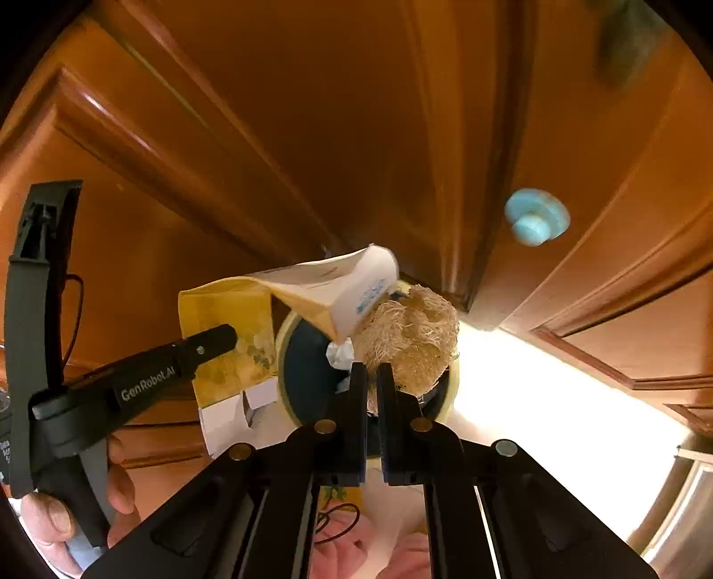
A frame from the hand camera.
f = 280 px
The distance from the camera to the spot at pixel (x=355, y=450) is 7.4 cm.
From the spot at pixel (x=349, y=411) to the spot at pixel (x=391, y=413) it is 1.4 cm.
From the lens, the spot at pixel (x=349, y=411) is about 9.1 cm away.
